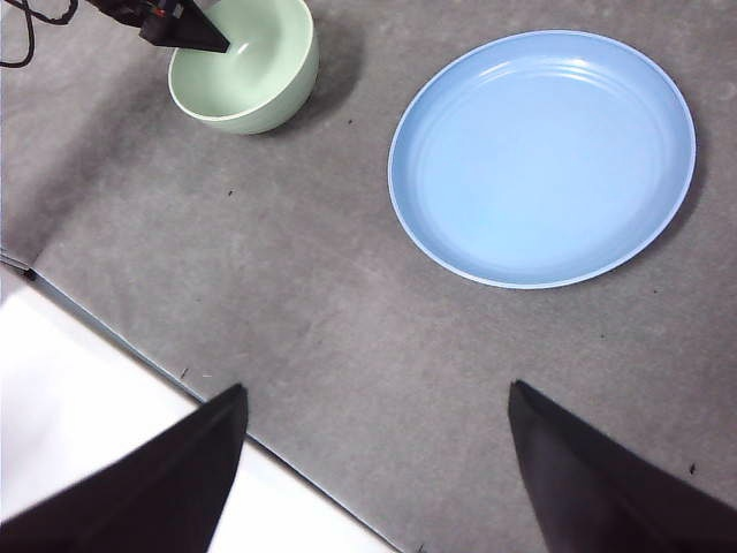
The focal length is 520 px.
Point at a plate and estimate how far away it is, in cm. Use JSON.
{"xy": [541, 157], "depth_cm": 37.4}
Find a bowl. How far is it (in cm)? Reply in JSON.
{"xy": [244, 63], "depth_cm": 50.7}
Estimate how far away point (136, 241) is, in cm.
47.1
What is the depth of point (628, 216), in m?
0.339
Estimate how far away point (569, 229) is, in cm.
35.0
